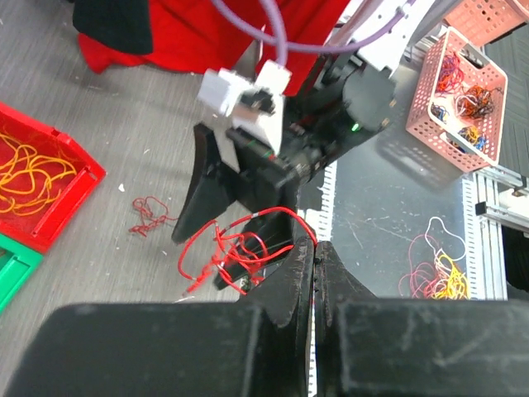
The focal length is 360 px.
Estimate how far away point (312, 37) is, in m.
0.479
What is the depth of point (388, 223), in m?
0.689
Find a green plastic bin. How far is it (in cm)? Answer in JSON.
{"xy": [2, 275], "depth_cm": 36.9}
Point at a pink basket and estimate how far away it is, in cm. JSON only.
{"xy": [437, 132], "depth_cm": 75.7}
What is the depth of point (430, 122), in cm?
73.9
